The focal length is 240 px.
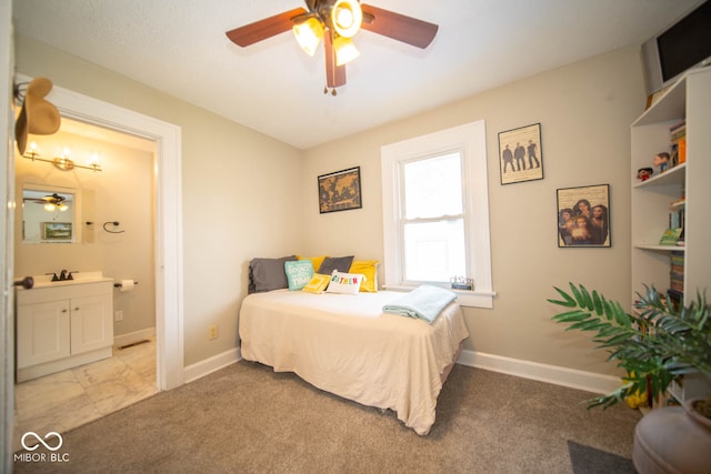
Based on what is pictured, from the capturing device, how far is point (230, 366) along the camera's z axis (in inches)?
94.7

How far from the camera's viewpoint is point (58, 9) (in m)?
1.38

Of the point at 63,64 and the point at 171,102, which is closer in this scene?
the point at 63,64

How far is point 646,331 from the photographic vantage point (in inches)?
61.7

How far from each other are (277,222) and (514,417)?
2.86 metres

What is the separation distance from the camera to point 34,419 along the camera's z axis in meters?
1.67

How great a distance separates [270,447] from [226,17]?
8.35 ft

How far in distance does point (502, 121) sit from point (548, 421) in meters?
2.29

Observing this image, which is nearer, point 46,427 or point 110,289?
point 46,427

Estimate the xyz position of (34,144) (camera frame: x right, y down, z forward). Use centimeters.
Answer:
(-338, -97, 258)

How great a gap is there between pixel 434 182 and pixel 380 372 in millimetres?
1877

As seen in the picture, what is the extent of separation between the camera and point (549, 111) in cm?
200

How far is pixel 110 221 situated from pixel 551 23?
4.72m

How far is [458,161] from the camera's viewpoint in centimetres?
243

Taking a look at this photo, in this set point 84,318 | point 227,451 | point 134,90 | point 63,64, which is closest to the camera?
point 227,451

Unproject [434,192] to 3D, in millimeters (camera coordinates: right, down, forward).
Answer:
(837, -468, 2578)

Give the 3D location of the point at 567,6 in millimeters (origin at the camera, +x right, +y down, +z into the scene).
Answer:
(1236, -1350, 1430)

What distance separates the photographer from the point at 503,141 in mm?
2166

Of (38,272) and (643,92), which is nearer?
(643,92)

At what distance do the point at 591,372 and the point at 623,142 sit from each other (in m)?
1.71

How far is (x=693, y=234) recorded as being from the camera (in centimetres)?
114

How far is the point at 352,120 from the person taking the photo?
8.86 feet

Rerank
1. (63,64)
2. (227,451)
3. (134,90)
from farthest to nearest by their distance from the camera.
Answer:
(134,90) > (63,64) > (227,451)
